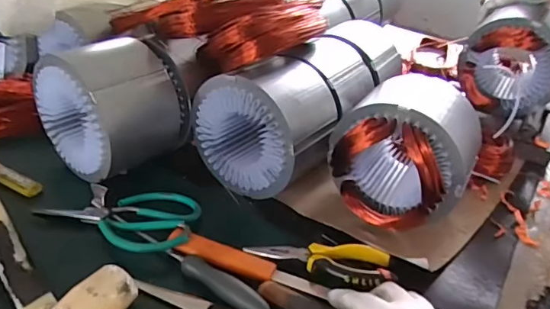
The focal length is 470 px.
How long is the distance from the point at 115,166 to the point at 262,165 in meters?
0.202

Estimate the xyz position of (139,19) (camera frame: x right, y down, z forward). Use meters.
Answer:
(-0.186, -0.186, 0.653)

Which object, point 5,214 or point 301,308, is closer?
point 301,308

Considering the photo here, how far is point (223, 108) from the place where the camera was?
572 millimetres

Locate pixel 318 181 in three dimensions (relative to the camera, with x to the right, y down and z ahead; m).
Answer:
(0.057, 0.035, 0.620)

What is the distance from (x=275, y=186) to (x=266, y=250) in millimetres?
95

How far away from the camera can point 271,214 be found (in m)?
0.587

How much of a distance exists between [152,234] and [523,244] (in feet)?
1.456

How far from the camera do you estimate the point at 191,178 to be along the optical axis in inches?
24.51

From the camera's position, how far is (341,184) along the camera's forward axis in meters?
0.587

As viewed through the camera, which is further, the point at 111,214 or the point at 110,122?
the point at 110,122

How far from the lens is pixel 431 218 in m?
0.535

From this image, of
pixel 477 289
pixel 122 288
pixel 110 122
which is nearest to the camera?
pixel 122 288

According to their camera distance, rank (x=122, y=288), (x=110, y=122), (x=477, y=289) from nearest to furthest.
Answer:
(x=122, y=288)
(x=477, y=289)
(x=110, y=122)

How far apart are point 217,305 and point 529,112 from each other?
2.018 feet

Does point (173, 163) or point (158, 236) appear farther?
point (173, 163)

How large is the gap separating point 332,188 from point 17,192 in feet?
1.259

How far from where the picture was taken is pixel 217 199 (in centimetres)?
60.2

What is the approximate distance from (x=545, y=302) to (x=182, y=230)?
15.65 inches

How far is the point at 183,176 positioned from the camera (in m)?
0.623

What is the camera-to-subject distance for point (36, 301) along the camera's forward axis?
0.409 m

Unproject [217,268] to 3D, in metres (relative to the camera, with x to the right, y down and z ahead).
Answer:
(-0.057, 0.112, 0.466)

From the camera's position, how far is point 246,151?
22.66 inches
